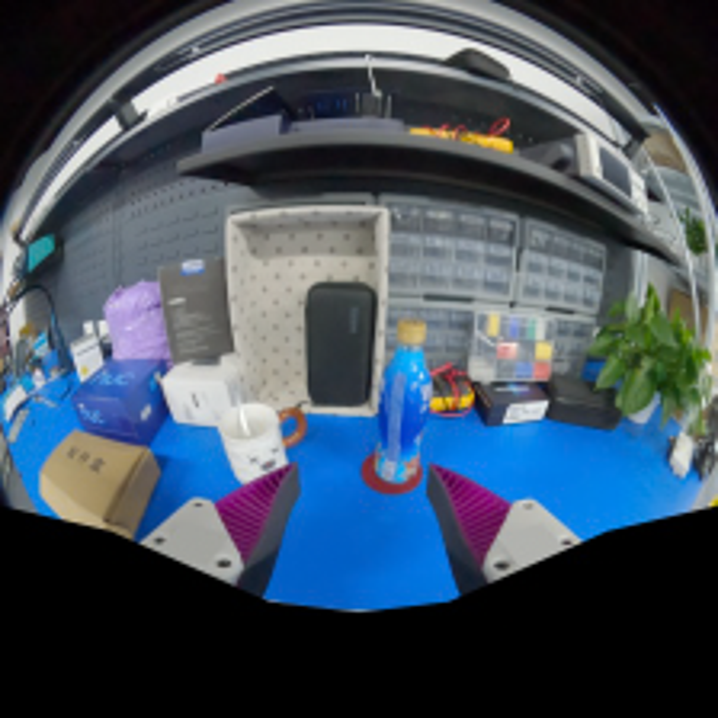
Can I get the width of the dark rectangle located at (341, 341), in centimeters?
Maybe 14.1 cm.
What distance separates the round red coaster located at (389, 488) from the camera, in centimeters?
Approximately 45.5 cm.
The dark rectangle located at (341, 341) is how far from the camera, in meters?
0.574 m, roughly.
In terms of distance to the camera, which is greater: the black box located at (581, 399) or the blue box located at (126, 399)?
The black box is the more distant one.
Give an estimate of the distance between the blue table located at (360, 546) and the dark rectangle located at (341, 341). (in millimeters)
Just about 390 mm.
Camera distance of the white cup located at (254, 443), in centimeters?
Roughly 38.9 cm.
